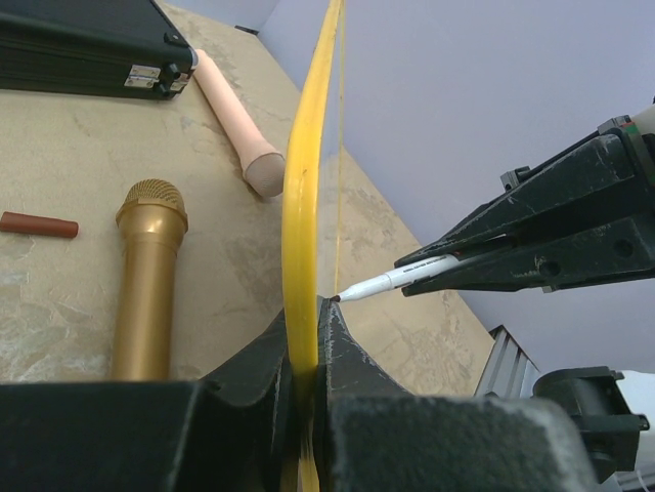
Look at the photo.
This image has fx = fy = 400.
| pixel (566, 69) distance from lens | 562 millimeters |
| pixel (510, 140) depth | 616 millimeters |
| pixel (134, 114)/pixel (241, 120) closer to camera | pixel (134, 114) |
